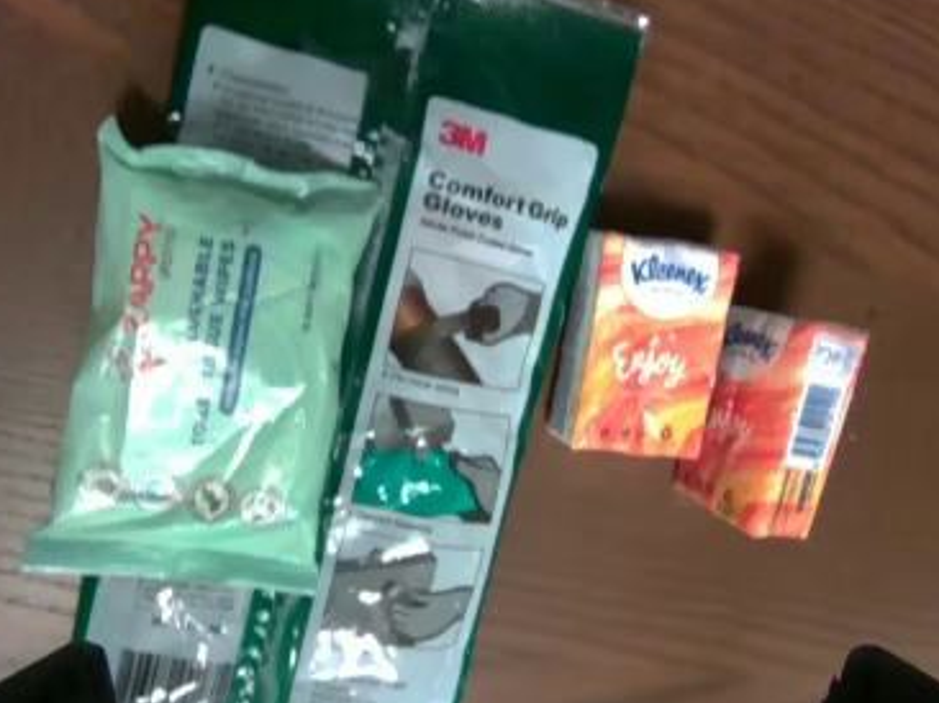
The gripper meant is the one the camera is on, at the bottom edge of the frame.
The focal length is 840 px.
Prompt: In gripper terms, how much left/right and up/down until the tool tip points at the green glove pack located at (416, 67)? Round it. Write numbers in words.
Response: left: two centimetres / up: five centimetres

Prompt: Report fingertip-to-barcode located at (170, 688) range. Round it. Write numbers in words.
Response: twenty-one centimetres

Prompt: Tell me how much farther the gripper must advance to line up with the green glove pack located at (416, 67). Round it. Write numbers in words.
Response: twenty centimetres

